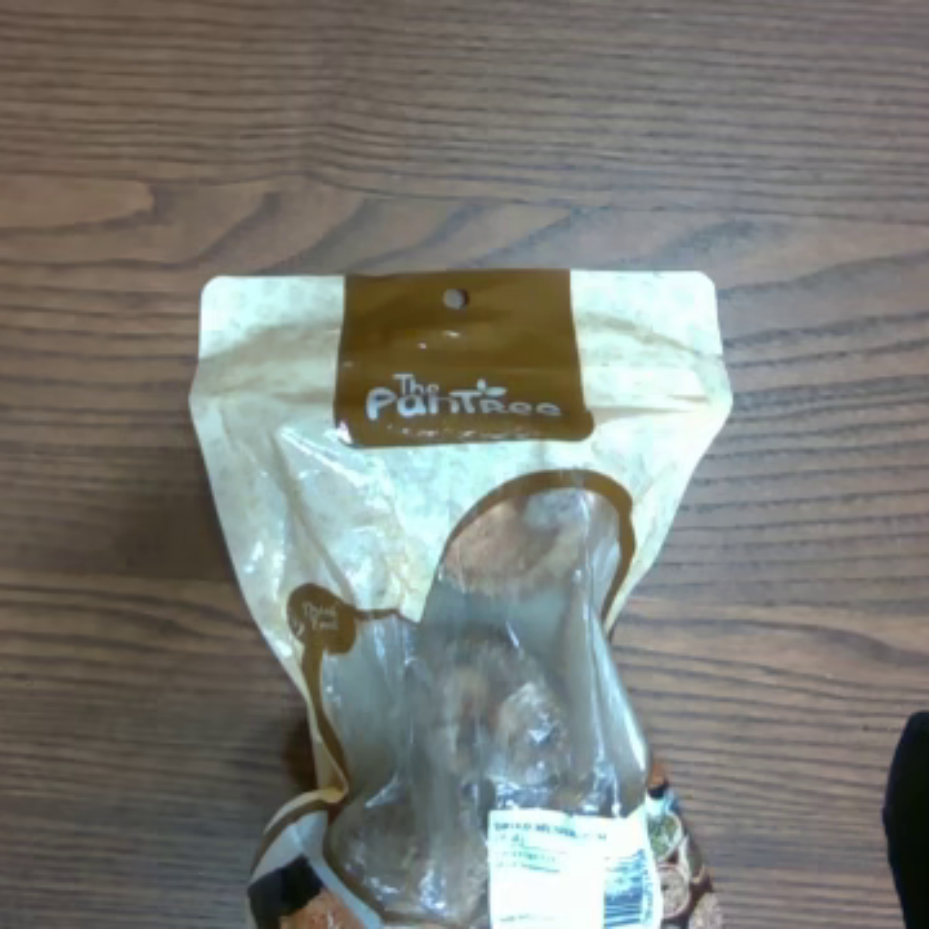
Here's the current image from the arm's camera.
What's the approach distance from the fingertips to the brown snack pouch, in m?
0.138

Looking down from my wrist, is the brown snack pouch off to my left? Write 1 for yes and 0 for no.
0

